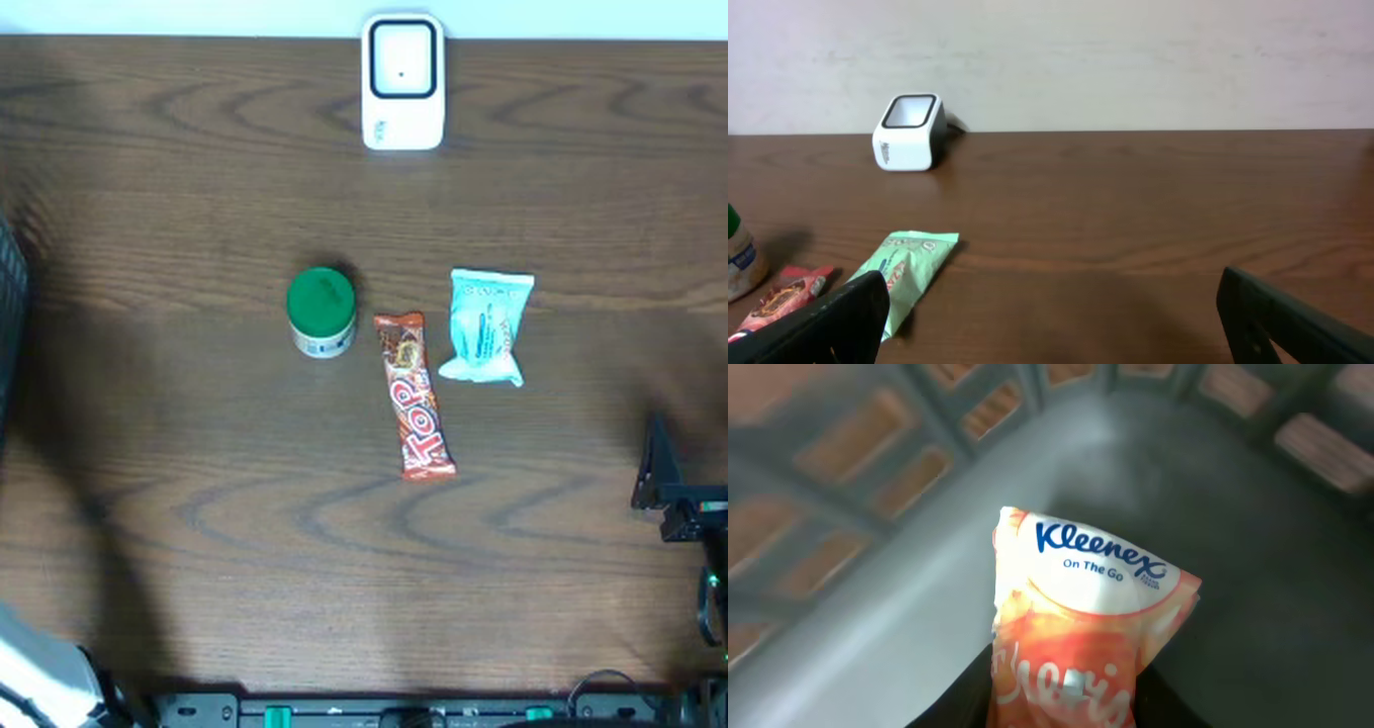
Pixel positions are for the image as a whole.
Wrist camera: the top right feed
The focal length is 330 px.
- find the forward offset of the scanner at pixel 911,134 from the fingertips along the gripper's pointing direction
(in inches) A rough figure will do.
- Still 15 inches.
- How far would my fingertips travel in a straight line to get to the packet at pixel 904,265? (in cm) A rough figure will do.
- About 23 centimeters straight-line.
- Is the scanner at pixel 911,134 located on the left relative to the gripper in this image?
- Yes
